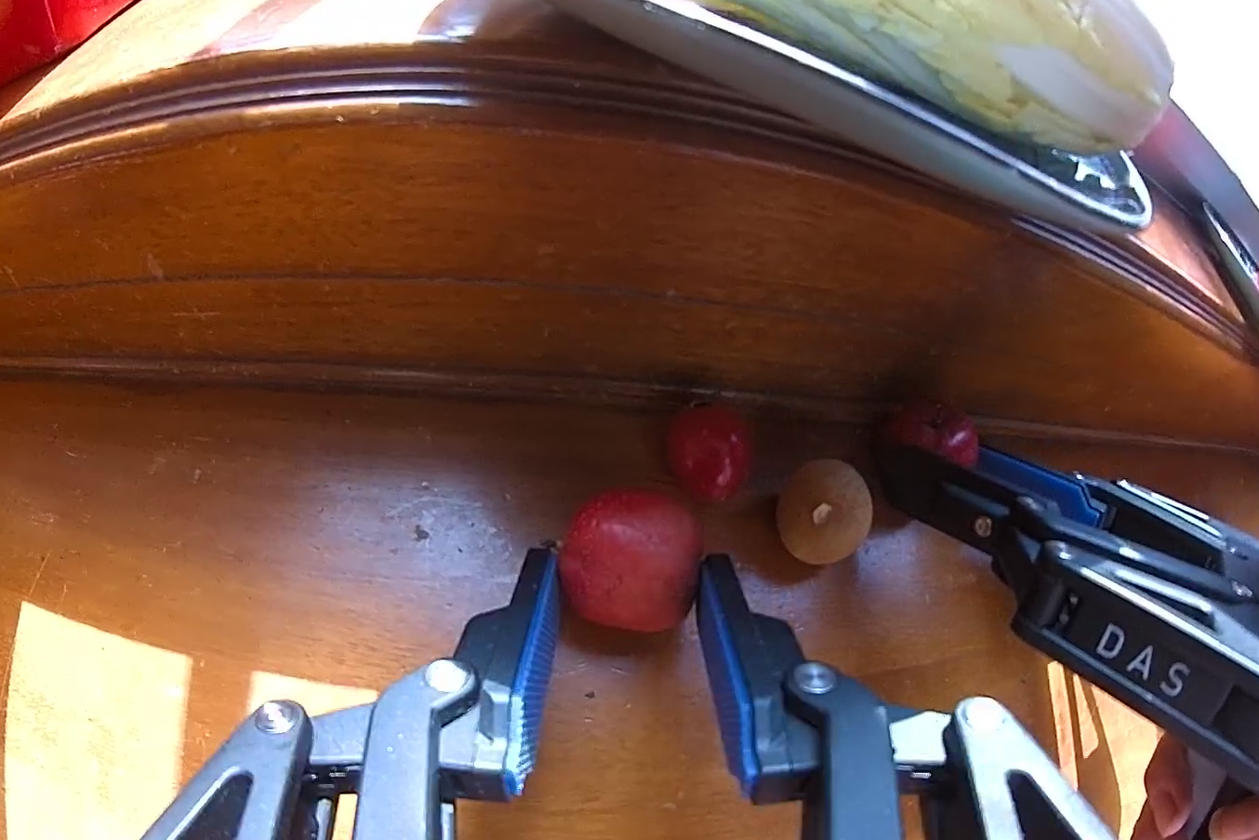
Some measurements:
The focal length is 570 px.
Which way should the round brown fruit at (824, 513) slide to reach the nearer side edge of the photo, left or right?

Right

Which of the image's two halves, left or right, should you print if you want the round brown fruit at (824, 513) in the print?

Right

